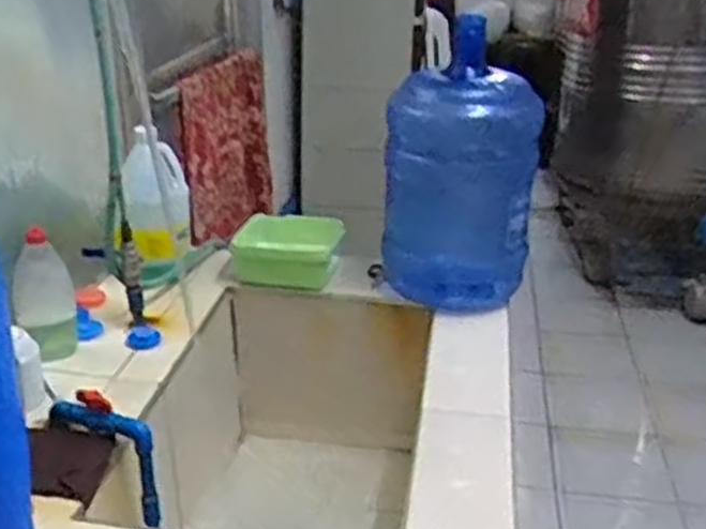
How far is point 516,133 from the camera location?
1380mm

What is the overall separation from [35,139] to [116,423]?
63.5 centimetres

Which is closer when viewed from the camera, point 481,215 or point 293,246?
point 481,215

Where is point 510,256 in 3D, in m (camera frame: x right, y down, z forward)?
(0.268, -0.014, 1.475)

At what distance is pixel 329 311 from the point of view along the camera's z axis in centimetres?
159.7

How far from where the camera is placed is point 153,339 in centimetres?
141.1

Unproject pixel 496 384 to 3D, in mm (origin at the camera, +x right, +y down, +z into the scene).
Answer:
(259, 218, 1567)

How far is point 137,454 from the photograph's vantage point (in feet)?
3.773

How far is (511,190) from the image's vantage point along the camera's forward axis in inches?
56.38

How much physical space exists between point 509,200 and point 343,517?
64.4 centimetres

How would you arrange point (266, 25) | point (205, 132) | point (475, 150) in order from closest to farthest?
1. point (475, 150)
2. point (205, 132)
3. point (266, 25)

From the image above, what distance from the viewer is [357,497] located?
5.115ft

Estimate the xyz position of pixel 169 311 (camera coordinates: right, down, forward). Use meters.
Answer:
(-0.322, 0.082, 1.475)

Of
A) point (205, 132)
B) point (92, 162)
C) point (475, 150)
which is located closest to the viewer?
point (475, 150)

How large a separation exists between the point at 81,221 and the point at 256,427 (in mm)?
536

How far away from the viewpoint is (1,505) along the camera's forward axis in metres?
0.862

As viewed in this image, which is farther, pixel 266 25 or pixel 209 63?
pixel 266 25

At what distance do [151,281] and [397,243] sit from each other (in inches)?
17.57

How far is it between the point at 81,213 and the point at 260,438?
1.867 ft

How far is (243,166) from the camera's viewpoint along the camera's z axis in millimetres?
2439

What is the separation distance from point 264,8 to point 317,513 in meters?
1.703

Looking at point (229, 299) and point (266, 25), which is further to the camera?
point (266, 25)

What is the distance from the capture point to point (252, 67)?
2452 mm
